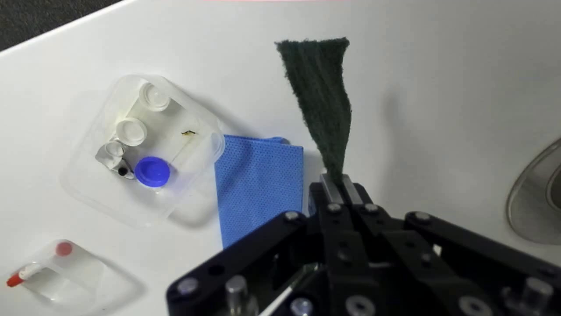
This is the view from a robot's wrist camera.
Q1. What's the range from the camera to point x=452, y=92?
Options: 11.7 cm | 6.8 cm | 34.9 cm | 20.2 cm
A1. 34.9 cm

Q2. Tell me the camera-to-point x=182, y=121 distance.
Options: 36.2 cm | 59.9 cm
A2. 36.2 cm

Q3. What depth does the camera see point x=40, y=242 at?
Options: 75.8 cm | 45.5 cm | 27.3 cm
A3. 45.5 cm

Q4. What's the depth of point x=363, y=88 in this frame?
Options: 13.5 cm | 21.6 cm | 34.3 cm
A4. 34.3 cm

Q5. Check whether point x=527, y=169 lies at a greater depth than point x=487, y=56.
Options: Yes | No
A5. Yes

